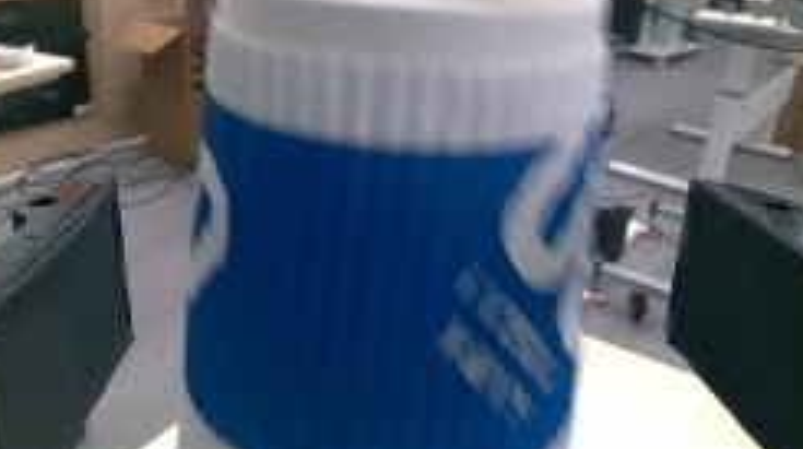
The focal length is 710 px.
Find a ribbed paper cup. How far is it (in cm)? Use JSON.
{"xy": [398, 158], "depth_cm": 8.4}
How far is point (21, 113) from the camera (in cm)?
255.4
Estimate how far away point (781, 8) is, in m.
1.447
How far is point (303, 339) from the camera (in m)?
0.094
